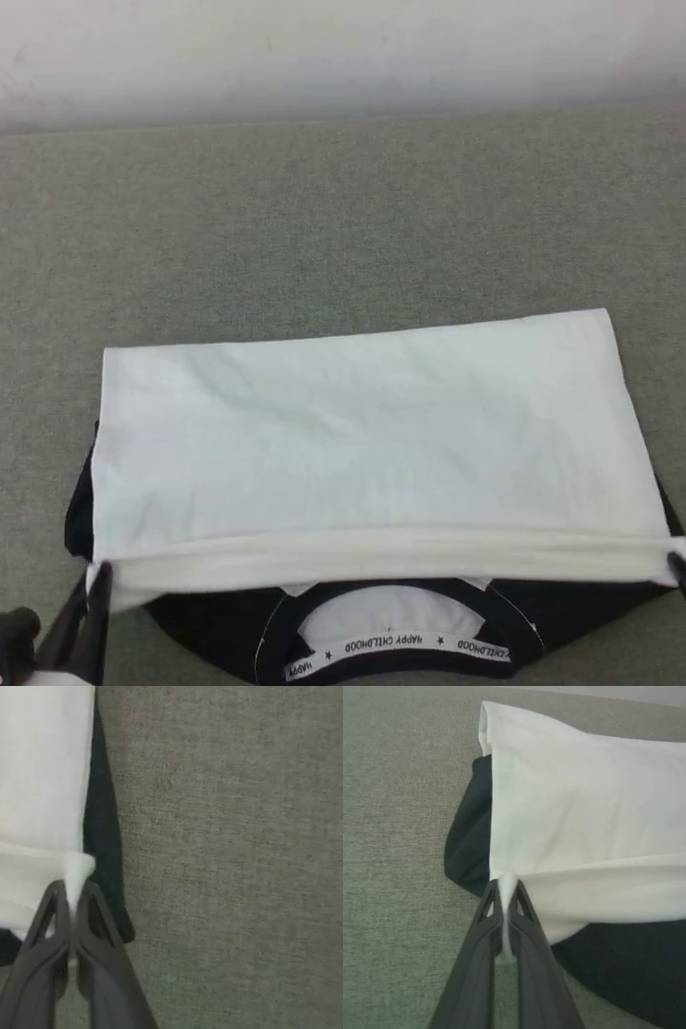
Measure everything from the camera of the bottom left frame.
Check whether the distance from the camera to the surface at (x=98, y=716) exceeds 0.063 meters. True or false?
true
